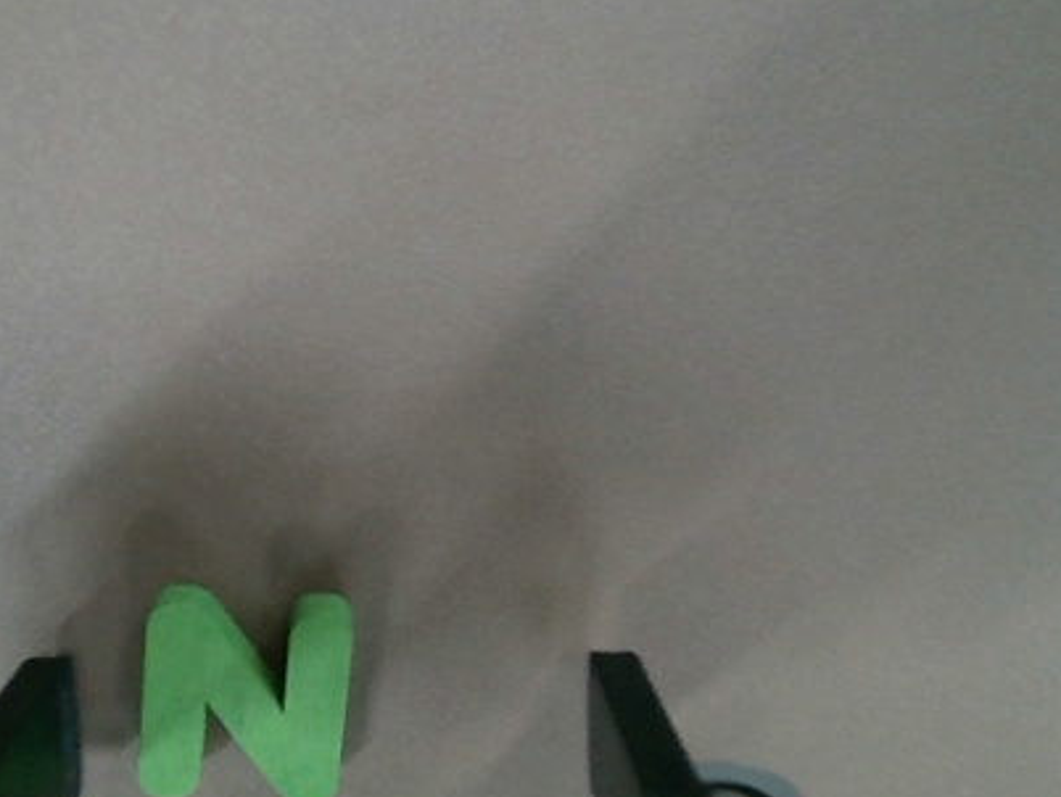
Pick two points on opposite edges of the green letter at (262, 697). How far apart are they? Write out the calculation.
Real size ≈ 2.9 cm
Opposite edges: (143, 690), (345, 702)
Size in pixels = √((345 - 143)² + (702 - 690)²) = 202 px
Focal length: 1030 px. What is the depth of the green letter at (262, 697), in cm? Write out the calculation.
Depth = focal length × real size / size in pixels = 1030 × 2.9 / 202 = 14.8 cm
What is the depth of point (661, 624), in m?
0.156
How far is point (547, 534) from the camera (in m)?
0.152
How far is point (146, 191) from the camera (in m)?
0.140
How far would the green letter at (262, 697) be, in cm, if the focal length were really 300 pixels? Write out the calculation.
Depth = focal length × real size / size in pixels = 300 × 2.9 / 202 = 4.3 cm
